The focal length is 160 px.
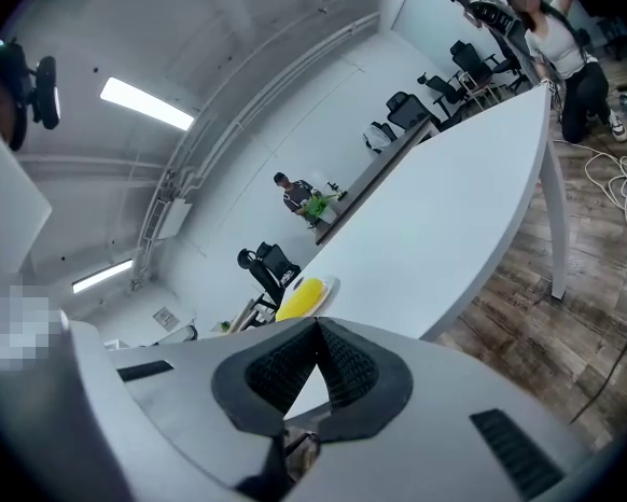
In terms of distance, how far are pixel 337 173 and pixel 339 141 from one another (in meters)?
0.592

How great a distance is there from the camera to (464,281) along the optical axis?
12.2cm

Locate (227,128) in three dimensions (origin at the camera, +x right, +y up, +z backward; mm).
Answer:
(-1386, 1920, -2024)

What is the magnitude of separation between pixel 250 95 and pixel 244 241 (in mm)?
2805

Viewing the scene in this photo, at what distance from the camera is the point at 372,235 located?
0.390m

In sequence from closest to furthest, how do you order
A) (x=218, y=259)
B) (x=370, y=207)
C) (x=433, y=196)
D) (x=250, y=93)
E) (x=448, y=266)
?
(x=448, y=266) → (x=433, y=196) → (x=370, y=207) → (x=250, y=93) → (x=218, y=259)

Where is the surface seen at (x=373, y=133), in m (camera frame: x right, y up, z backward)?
(1.012, 1.986, -2.260)

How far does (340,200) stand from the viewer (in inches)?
51.71

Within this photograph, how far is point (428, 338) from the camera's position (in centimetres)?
13.2

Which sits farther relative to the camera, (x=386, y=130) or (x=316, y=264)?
(x=386, y=130)

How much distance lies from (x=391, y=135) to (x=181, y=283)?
568.8cm

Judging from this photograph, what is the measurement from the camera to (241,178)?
9.136 ft

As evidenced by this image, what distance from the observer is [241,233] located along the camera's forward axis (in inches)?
122.76

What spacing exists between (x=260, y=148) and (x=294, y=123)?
0.780 meters

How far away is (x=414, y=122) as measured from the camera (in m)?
1.467

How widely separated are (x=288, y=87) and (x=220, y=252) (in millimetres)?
3609

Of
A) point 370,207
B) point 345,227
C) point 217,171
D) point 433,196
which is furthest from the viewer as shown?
point 217,171

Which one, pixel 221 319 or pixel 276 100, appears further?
pixel 221 319

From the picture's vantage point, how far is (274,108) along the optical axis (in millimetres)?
2350

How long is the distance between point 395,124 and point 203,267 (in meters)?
4.527

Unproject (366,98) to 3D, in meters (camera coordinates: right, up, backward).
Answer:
(0.968, 2.766, -2.172)

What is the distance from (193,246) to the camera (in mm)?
3272

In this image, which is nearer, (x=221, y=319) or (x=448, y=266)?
(x=448, y=266)
